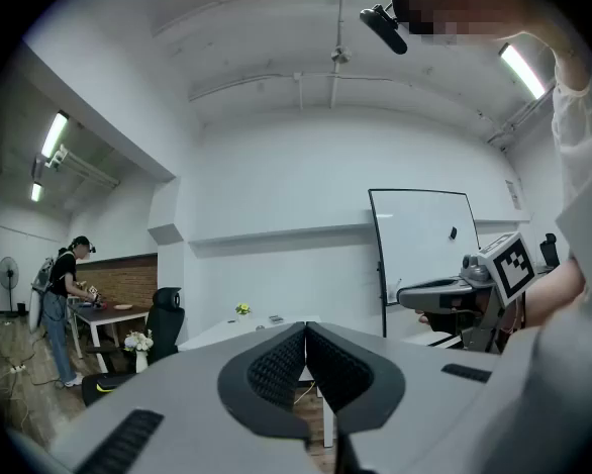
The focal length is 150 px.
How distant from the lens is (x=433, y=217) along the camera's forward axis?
1011 mm

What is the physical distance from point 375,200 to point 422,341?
1.45 metres

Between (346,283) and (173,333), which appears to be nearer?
(173,333)

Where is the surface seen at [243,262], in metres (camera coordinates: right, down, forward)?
(-0.495, 0.238, 1.398)

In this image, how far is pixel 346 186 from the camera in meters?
1.30

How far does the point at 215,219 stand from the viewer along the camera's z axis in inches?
52.83

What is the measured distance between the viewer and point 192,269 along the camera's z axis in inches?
52.93

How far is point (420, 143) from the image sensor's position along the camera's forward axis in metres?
1.36

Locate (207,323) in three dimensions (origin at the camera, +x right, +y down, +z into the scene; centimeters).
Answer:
(-90.1, 86.6, 128.9)

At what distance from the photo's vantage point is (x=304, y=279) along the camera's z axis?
4.279 feet

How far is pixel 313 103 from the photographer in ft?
5.14

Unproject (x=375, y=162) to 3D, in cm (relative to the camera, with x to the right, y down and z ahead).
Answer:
(78.3, -75.7, 133.5)

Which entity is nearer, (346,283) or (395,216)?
(395,216)

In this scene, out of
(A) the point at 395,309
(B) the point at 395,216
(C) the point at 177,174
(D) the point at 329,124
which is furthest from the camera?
(D) the point at 329,124

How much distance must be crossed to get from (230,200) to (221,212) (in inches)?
5.59

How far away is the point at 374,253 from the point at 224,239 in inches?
54.97

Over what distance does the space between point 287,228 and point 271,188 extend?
0.42 meters

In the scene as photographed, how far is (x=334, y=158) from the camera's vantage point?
137.9 centimetres

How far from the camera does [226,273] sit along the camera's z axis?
139.1 centimetres

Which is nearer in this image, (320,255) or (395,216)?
(395,216)

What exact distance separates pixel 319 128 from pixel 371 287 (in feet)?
5.68

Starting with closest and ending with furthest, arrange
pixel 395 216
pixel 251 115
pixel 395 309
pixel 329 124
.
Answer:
pixel 395 216 → pixel 395 309 → pixel 329 124 → pixel 251 115

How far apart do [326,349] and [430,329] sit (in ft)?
6.05
